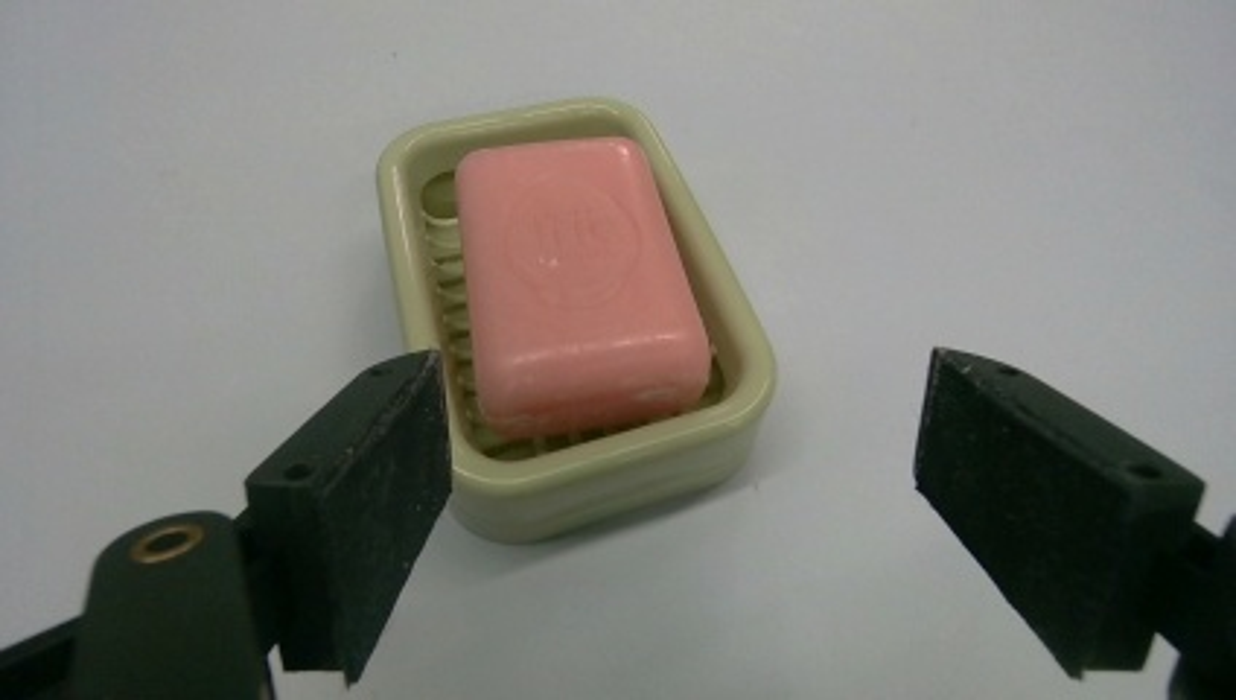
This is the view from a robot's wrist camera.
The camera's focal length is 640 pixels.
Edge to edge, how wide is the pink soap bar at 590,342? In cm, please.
~5.2 cm
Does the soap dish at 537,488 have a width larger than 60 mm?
Yes
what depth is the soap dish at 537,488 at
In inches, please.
~5.4 in
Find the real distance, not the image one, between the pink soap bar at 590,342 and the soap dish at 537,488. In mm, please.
~34 mm
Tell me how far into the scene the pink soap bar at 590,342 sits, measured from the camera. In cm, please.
~14.3 cm
